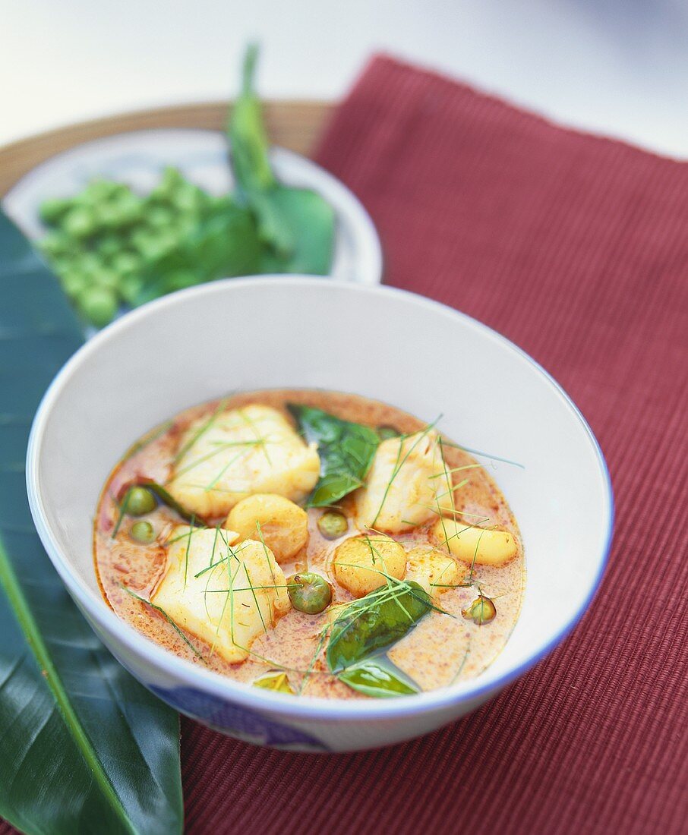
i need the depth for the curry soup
14.6 inches
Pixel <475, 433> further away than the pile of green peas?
no
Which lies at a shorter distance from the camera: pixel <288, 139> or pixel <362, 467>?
pixel <362, 467>
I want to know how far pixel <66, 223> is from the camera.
20.4 inches
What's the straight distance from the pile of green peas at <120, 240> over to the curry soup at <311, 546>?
8.1 inches
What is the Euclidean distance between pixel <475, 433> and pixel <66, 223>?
7.8 inches
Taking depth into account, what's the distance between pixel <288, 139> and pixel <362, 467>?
7.8 inches
